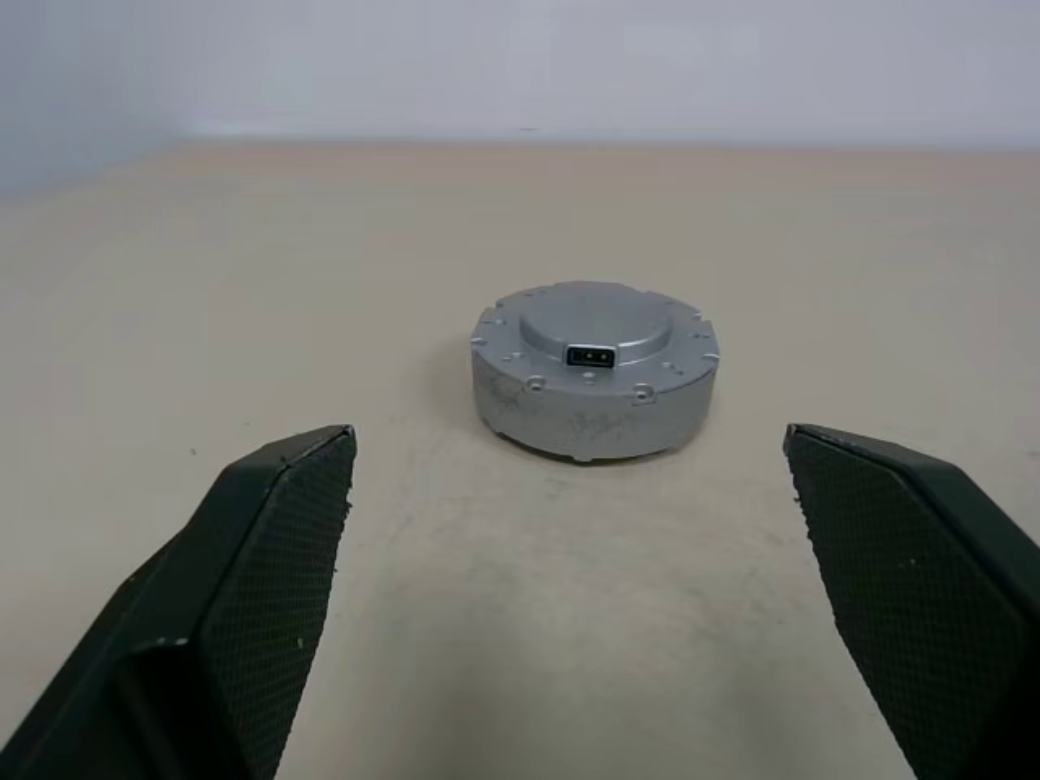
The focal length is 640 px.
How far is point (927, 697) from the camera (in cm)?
6.9
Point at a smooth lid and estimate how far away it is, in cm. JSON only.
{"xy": [593, 327], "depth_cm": 21.4}
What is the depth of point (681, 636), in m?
0.155
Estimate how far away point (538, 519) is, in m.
0.189
